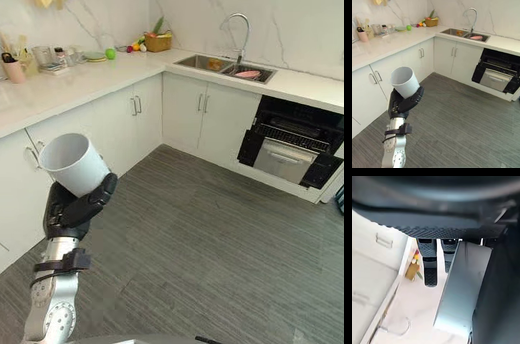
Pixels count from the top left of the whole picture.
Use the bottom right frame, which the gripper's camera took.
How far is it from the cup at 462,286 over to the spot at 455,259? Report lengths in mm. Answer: 19
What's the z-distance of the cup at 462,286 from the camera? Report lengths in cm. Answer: 8.4
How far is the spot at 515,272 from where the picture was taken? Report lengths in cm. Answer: 4.7
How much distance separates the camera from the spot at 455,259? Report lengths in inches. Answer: 3.6
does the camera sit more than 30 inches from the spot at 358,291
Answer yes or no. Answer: yes
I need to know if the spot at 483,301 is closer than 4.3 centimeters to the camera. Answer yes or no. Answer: no
